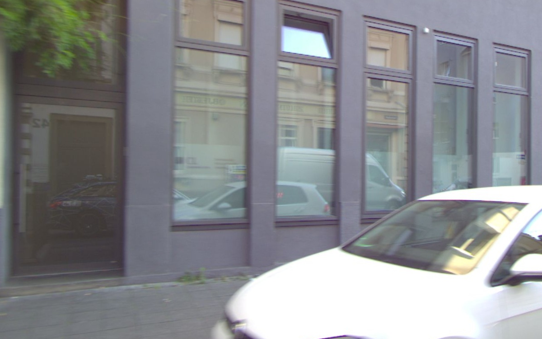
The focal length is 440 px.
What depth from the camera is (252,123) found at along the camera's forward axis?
20.8ft

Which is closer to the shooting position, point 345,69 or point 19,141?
point 19,141

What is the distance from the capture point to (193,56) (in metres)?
6.75

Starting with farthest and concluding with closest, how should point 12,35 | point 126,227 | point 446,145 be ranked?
point 446,145 > point 126,227 > point 12,35

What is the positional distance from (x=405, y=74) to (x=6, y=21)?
18.0 ft

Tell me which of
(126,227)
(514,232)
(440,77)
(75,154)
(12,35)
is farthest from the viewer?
(440,77)

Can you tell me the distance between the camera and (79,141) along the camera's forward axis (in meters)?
6.17

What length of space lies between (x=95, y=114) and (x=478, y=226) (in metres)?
4.96

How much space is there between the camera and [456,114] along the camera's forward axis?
828 cm

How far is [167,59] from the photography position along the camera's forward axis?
19.5ft

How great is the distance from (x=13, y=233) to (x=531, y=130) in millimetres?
8853

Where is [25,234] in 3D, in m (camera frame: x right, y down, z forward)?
(-3.03, 0.79, 6.05)

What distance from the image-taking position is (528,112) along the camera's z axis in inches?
329

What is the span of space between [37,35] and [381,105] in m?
5.26

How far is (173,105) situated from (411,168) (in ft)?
12.9

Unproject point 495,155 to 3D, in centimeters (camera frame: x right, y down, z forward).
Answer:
(449, -26, 838)

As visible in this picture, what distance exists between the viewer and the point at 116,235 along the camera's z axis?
20.6 feet

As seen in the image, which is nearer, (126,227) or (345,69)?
(126,227)

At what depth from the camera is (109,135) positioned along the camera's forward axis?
623 centimetres

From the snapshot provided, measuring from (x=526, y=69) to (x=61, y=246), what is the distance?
8.58m

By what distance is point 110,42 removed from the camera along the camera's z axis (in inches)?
244

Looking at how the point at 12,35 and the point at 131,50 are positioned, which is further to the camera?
the point at 131,50

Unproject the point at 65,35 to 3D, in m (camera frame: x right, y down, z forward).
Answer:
(-2.36, -1.51, 5.59)
